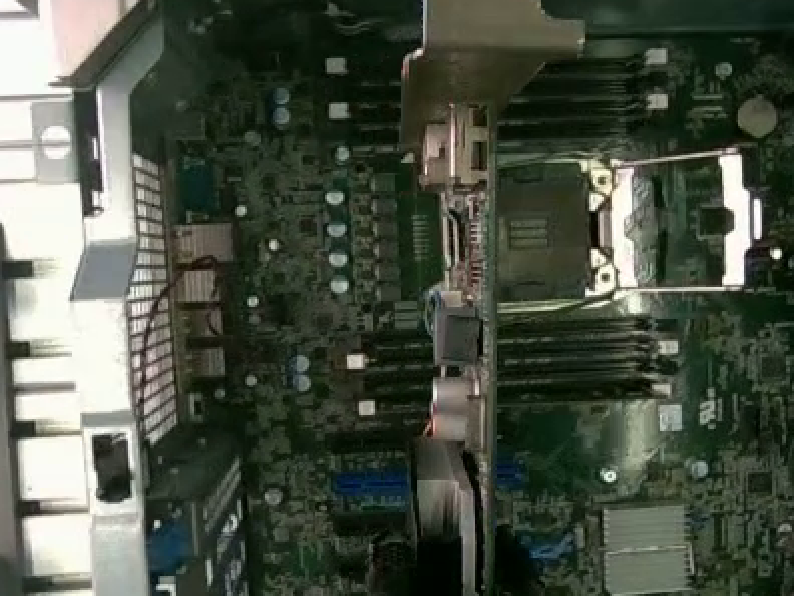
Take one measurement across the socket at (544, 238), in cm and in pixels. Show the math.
Real span ≈ 6.5 cm
Opposite edges: (544, 163), (544, 300)
Span in pixels = 300 − 163 = 137 px
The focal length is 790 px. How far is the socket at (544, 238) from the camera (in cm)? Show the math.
Distance = focal length × real span ÷ span in pixels = 790 × 6.5 ÷ 137 = 37.5 cm
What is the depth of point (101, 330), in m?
0.224
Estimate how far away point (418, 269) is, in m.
0.378
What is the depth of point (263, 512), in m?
0.384
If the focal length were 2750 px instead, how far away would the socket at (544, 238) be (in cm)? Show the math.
Distance = focal length × real span ÷ span in pixels = 2750 × 6.5 ÷ 137 = 130.5 cm
